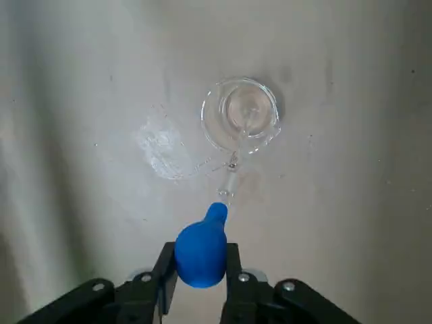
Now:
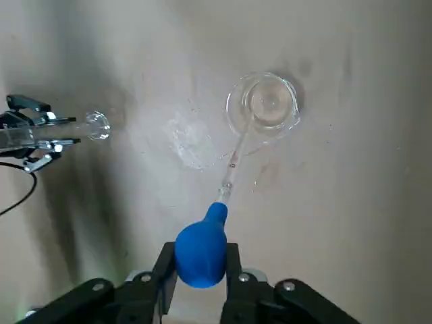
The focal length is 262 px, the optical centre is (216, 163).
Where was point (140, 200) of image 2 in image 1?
[108, 213]
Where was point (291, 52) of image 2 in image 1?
[271, 56]
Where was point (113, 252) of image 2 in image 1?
[78, 271]
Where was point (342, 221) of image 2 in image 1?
[323, 233]
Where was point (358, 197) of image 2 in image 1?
[339, 208]
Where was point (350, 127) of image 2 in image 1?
[331, 136]
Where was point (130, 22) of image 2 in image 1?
[94, 18]
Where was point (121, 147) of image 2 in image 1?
[85, 156]
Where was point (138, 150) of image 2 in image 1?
[105, 159]
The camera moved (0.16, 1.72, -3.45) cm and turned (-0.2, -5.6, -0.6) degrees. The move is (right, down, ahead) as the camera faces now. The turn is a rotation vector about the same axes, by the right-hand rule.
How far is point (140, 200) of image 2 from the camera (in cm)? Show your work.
Match in image 1: (108, 213)
Lens distortion: small
With the camera's turn undone = (108, 213) rotated by (0.2, 5.6, 0.6) degrees = (136, 209)
Parallax in y = 209 - 200 = 9 px, too small to triangulate
Depth ≈ 58.8 cm
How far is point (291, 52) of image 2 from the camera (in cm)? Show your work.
Match in image 1: (271, 56)
Lens distortion: small
With the camera's turn undone = (271, 56) rotated by (0.2, 5.6, 0.6) degrees = (300, 53)
Parallax in x = 300 - 291 = 9 px, too small to triangulate
Depth ≈ 41.2 cm
